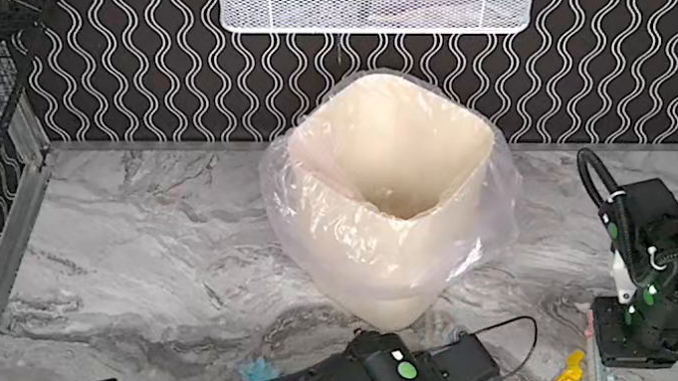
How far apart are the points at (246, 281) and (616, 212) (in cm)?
55.7
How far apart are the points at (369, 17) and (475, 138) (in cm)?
20.0
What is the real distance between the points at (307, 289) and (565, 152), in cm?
50.9
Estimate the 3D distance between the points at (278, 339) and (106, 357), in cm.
23.0
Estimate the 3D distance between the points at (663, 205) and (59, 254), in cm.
82.7
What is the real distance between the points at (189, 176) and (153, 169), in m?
0.061
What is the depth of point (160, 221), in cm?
113.3
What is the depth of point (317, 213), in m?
0.829
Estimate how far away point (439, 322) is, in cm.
102.6
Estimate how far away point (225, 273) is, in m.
1.084
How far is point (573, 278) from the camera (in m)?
1.071
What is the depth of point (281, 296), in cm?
105.0
